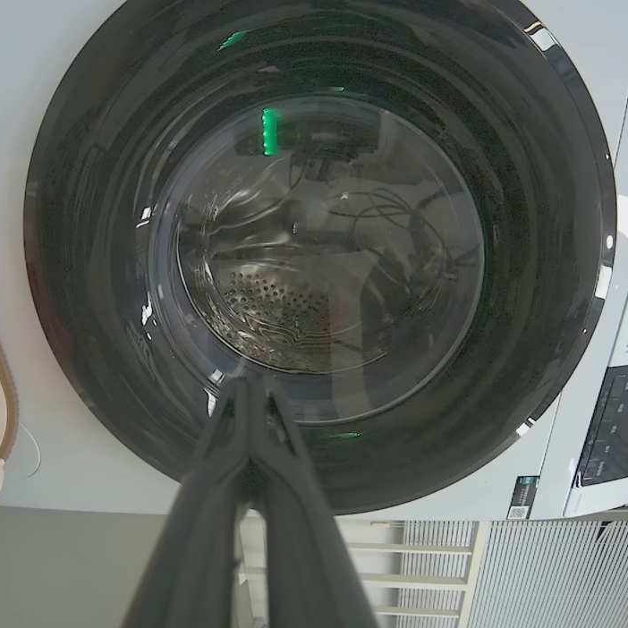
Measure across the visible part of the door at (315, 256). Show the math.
True size ≈ 42.2 cm
Edges: (26, 256), (611, 256)
Size in the image = 611 − 26 = 585 px
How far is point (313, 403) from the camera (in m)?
0.416
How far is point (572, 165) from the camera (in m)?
0.270
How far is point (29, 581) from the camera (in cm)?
60.9
